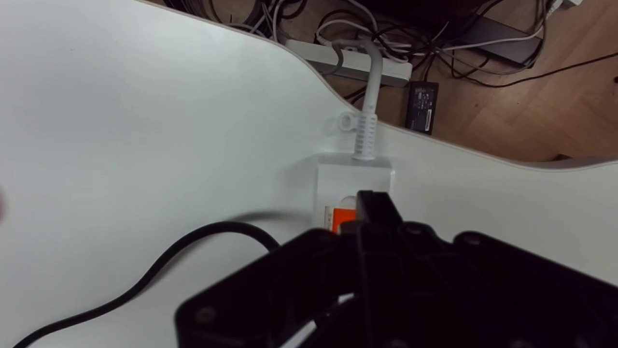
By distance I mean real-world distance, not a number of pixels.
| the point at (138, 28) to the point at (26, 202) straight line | 162 millimeters |
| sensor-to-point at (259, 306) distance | 90 millimeters |
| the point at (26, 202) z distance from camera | 273 millimeters |
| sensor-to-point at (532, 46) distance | 854 millimeters |
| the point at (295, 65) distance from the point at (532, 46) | 858 millimeters |
